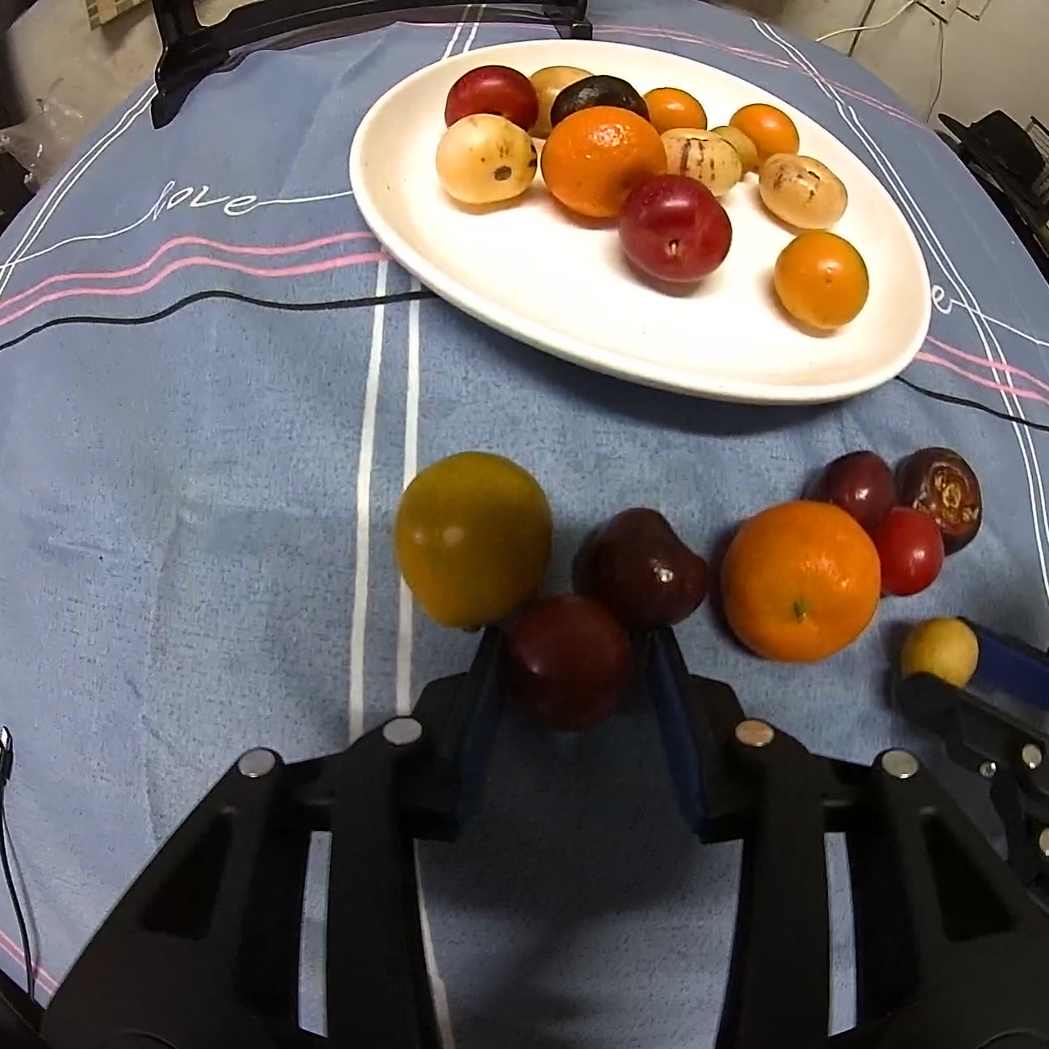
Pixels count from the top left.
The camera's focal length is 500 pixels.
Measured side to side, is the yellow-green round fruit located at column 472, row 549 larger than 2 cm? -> Yep.
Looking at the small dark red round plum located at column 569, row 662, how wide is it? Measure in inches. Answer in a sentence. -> To fit around the small dark red round plum located at column 569, row 662, the fingers should spread 1.2 in.
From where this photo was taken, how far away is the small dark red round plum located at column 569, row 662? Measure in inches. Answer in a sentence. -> The small dark red round plum located at column 569, row 662 appears at a camera distance of 4.1 in.
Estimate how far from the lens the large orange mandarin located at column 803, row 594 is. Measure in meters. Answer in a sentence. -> From the viewpoint of this photo, the large orange mandarin located at column 803, row 594 is 0.109 m away.
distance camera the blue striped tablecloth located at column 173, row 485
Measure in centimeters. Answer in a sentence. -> The blue striped tablecloth located at column 173, row 485 is at a depth of 12.0 cm.
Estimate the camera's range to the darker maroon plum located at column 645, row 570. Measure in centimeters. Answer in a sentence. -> In camera coordinates, the darker maroon plum located at column 645, row 570 has a depth of 11.8 cm.
